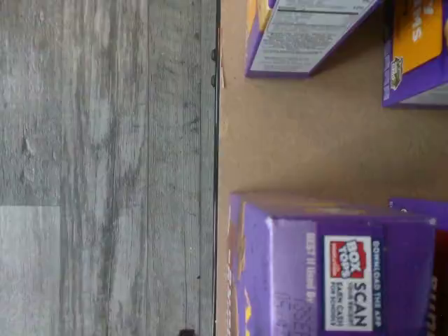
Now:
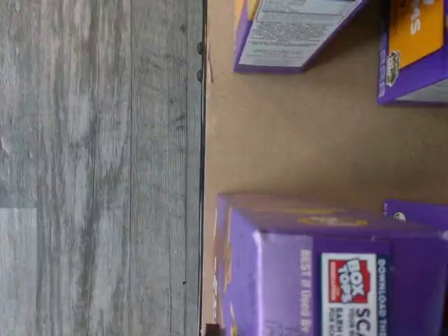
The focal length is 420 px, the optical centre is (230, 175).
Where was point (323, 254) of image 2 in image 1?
[326, 236]
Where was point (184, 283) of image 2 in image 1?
[198, 277]
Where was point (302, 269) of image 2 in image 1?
[307, 249]
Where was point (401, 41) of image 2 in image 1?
[404, 48]
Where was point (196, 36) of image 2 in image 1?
[209, 44]
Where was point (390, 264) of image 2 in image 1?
[384, 246]
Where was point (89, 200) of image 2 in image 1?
[109, 199]
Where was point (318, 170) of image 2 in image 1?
[326, 169]
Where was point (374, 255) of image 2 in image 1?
[369, 238]
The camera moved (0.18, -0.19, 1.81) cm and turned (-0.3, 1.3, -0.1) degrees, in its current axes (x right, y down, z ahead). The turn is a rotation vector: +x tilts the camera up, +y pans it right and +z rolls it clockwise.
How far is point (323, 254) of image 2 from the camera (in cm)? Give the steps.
In image 1: (326, 236)
Lens distortion: small
With the camera's turn undone = (326, 236) rotated by (0.3, -1.3, 0.1) degrees = (316, 234)
Shift in y = 234 - 254 = -20 px
Pixels from centre = 234 - 175 = 59 px
Depth = (focal length × move down - pixels from centre × move ahead) / shift = (420 × (-0.19) - 59 × 1.81) / (-20) = (-79.8 - 106.79) / (-20) = -186.59 / (-20) = 9.3 cm
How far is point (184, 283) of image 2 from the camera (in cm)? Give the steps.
In image 1: (198, 277)
Lens distortion: small
With the camera's turn undone = (198, 277) rotated by (0.3, -1.3, 0.1) degrees = (188, 275)
Shift in y = 275 - 283 = -8 px, too small to triangulate
Depth by eye ≈ 36.6 cm
